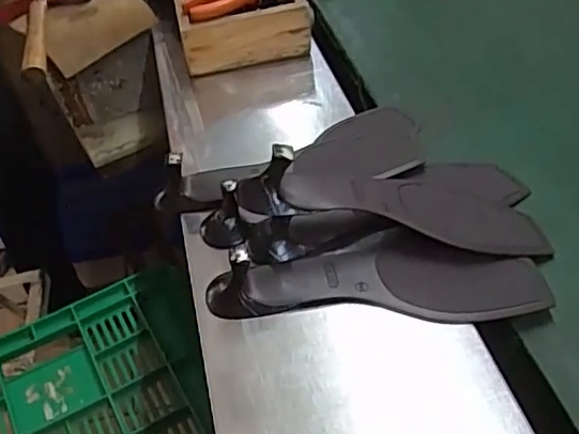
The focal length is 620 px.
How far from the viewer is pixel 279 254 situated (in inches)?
20.02

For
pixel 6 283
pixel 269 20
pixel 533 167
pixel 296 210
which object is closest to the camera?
pixel 296 210

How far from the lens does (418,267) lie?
49.7 cm

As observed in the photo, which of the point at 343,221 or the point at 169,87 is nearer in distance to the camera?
the point at 343,221

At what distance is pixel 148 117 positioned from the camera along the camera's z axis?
93.2 cm

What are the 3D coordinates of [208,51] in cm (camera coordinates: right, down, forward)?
(-9.6, -19.1, 72.9)

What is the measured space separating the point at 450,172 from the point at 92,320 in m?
0.478

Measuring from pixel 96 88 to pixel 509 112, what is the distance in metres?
0.588

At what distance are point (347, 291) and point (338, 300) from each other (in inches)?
0.40

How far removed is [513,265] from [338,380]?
0.569ft

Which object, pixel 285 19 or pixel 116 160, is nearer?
pixel 285 19

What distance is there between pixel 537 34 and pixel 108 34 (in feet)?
1.912

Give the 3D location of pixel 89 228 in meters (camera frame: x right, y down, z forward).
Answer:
(-0.546, 0.032, 1.644)

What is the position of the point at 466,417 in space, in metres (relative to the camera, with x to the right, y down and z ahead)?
(0.112, 0.130, 0.403)

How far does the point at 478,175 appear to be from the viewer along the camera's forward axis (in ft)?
1.931

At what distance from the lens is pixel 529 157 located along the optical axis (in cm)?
88.4

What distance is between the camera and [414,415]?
407 millimetres

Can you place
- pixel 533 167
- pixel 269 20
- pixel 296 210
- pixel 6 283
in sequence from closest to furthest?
pixel 296 210
pixel 269 20
pixel 533 167
pixel 6 283

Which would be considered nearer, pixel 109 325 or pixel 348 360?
pixel 348 360

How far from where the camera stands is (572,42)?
906mm

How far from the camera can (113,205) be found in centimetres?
160.4

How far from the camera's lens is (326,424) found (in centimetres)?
40.4

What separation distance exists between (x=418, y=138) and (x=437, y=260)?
0.565ft
